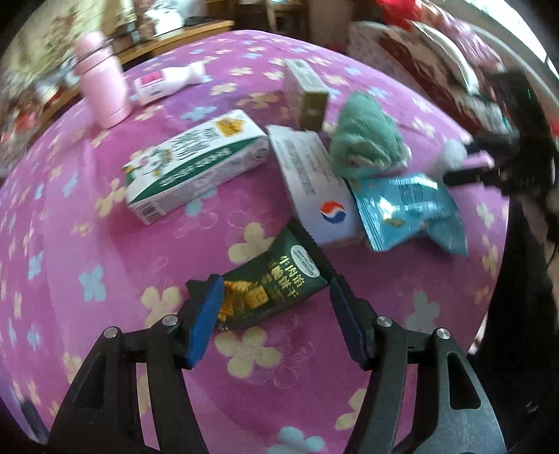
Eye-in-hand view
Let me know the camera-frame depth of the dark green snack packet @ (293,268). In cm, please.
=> Roughly 12.5 cm from the viewpoint.
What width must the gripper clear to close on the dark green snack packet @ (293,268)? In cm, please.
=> Close to 3.8 cm.
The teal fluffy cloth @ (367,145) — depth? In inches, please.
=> It's about 4.9 in away.
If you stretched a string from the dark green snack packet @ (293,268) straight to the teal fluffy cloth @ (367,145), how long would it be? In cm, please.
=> They're about 9.3 cm apart.
